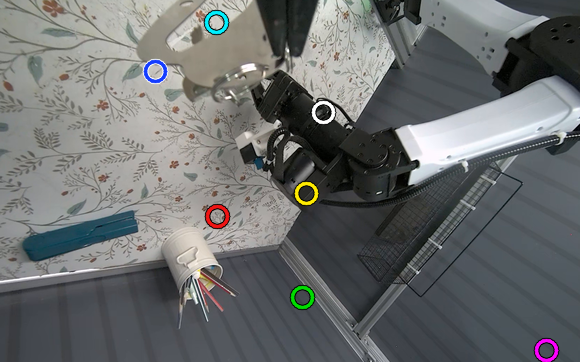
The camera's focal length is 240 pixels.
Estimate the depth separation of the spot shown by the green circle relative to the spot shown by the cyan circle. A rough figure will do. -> 442 mm
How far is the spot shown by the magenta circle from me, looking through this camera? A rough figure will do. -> 520 mm
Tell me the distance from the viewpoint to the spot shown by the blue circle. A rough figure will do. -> 341 mm
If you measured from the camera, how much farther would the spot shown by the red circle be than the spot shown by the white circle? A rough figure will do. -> 257 mm
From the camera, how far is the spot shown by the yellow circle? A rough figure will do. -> 303 mm
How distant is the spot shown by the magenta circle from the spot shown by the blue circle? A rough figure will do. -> 915 mm
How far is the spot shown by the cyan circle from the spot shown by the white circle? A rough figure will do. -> 210 mm
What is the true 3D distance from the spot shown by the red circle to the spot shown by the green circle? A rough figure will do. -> 413 mm
